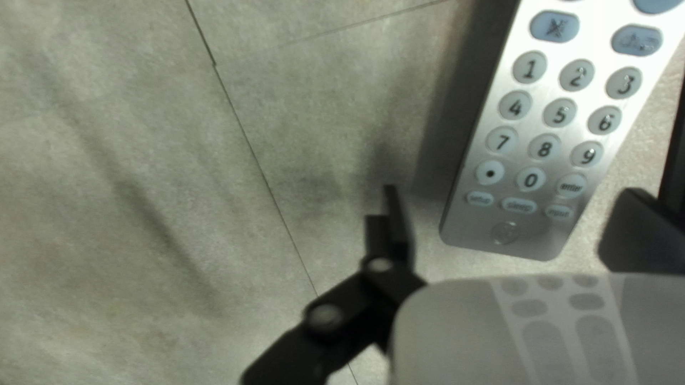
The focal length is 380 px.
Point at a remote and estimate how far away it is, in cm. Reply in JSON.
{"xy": [524, 160], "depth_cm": 12.9}
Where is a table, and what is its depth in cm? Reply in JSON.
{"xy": [306, 128], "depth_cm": 15.9}
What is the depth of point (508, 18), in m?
0.127
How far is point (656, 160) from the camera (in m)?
0.151
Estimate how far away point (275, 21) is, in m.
0.137
